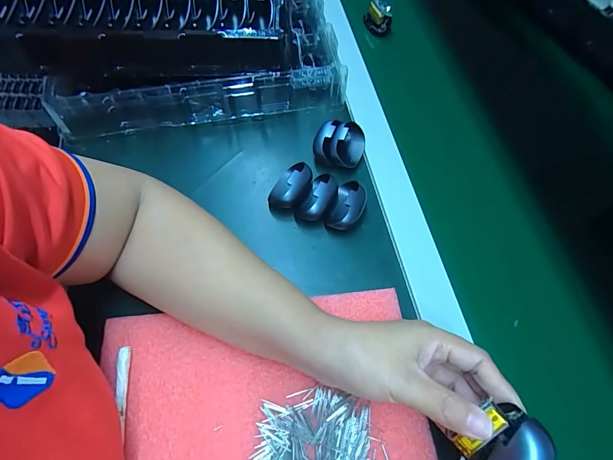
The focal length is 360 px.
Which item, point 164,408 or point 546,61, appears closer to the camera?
point 164,408

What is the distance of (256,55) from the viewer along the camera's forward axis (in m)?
0.47

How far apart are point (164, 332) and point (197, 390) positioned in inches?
2.28

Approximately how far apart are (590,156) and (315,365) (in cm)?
63.0

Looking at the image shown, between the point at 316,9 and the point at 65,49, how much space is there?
303mm

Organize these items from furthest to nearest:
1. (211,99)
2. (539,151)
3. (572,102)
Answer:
(539,151) → (572,102) → (211,99)

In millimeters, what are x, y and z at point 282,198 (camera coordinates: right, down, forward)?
(-24, -32, 366)

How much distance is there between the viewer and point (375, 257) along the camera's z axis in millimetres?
368

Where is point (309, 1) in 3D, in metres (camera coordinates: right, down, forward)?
(0.003, -0.315, 0.493)

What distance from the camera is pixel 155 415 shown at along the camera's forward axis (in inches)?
11.13

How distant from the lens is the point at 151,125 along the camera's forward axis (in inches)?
16.32

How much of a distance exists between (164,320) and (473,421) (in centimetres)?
25.2

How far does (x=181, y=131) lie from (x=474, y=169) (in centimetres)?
60.7

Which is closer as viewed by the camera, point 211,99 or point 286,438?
point 286,438

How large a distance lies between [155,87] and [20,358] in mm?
307

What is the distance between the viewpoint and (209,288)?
276 mm

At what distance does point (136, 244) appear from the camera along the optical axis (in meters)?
0.29

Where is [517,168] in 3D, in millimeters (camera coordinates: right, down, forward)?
(412, -121, 700)

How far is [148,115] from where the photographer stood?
406 millimetres

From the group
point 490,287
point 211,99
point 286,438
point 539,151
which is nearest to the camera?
point 286,438

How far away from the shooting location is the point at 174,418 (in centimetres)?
28.2

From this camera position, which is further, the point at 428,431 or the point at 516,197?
the point at 516,197

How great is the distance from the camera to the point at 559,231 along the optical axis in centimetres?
67.7
